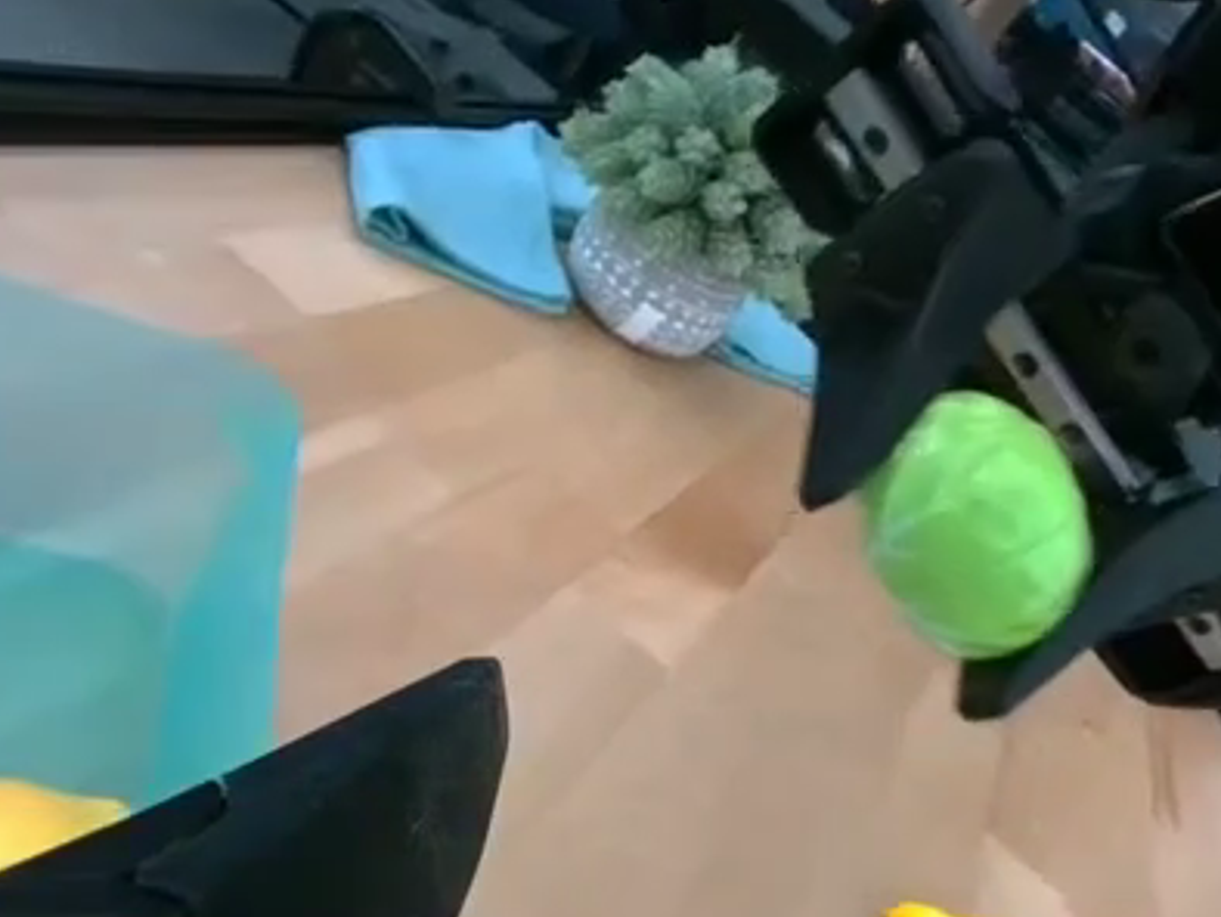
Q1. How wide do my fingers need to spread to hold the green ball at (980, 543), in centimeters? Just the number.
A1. 4

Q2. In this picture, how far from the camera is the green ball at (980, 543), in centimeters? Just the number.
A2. 18

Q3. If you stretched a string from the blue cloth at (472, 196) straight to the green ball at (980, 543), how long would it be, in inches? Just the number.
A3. 16

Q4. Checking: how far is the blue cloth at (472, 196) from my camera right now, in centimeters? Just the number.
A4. 50

